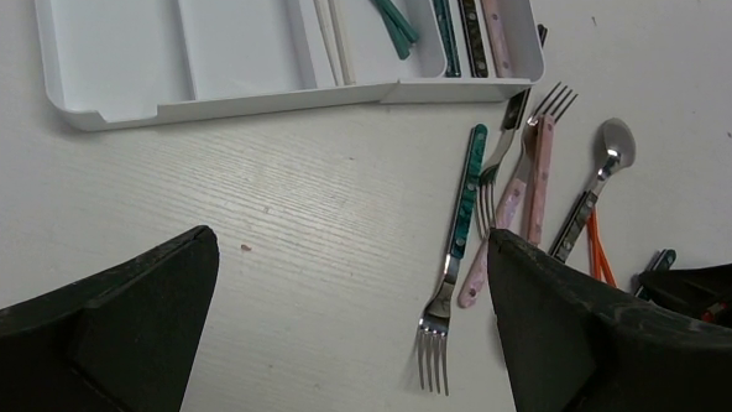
sideways alignment to the teal handle seen at x=469, y=186	right 8 cm
the teal handle seen at x=469, y=186 ahead of fingertips along the tool axis	16 cm
